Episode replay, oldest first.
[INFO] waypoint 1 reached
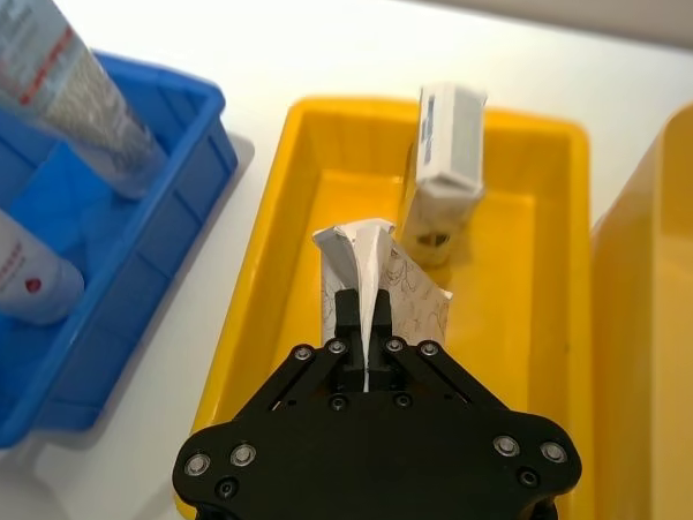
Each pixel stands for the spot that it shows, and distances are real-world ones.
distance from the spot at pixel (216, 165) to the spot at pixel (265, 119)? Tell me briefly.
approx 0.075 metres

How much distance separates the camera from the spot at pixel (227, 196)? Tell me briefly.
I'd estimate 0.352 metres.

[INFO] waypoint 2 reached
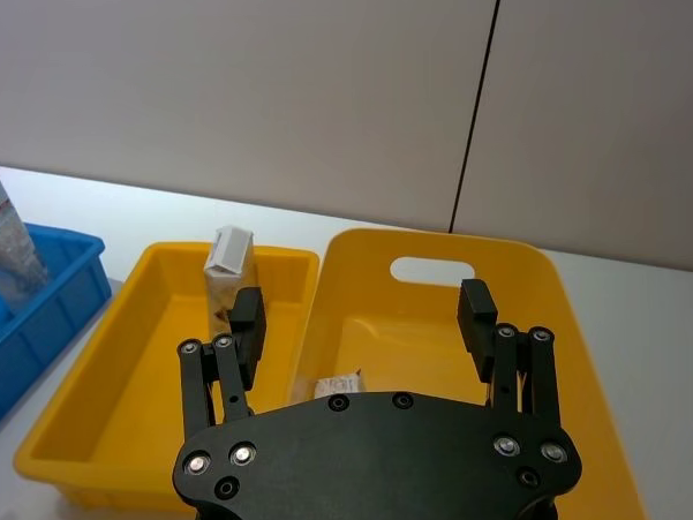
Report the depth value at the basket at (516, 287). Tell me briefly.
That's 0.443 metres.

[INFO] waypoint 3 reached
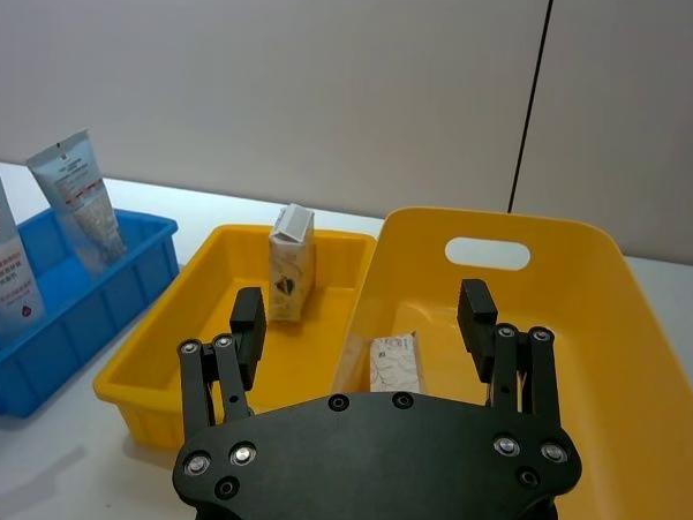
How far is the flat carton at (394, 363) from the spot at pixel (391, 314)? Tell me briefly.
The distance is about 0.137 metres.

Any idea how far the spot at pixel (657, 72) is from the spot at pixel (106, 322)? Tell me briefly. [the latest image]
About 0.628 metres, straight-line.

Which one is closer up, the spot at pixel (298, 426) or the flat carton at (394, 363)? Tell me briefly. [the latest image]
The spot at pixel (298, 426) is in front.

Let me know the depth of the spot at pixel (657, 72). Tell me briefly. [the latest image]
Looks like 0.477 metres.

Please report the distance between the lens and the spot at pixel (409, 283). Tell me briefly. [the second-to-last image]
Roughly 0.461 metres.

